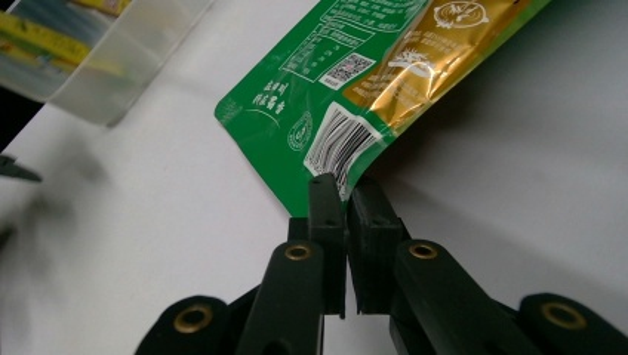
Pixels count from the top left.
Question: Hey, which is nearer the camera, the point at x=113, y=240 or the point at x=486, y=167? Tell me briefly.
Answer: It looks like the point at x=486, y=167 is nearer.

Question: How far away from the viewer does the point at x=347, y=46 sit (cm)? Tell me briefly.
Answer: Its depth is about 16.0 centimetres.

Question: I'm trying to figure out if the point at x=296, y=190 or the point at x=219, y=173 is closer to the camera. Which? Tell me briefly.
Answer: The point at x=296, y=190, it seems.

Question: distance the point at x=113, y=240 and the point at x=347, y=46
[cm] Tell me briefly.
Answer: Looks like 19.3 centimetres.

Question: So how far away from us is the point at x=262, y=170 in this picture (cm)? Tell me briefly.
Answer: About 16.1 centimetres.

